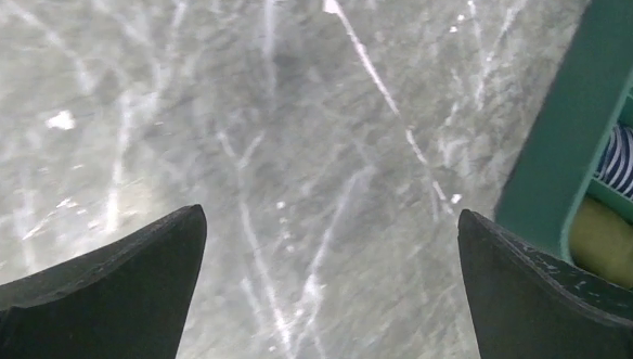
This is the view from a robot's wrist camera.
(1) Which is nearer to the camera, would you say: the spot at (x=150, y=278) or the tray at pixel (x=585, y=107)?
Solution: the spot at (x=150, y=278)
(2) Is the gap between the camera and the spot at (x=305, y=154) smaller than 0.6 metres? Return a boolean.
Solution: true
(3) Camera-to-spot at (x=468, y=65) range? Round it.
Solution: 0.33 metres
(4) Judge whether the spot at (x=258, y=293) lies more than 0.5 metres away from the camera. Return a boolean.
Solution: false
